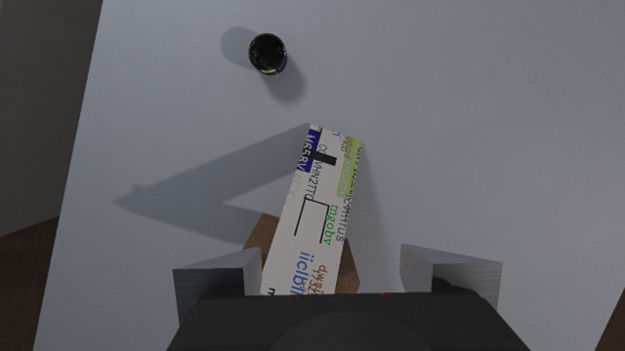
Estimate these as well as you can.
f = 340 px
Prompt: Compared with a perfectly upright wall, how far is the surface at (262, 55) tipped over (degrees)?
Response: 89

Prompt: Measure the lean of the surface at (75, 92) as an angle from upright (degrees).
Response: 0

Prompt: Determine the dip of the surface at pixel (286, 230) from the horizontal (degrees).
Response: 45

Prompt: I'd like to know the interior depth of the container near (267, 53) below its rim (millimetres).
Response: 26

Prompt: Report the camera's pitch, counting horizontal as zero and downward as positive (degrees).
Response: 81

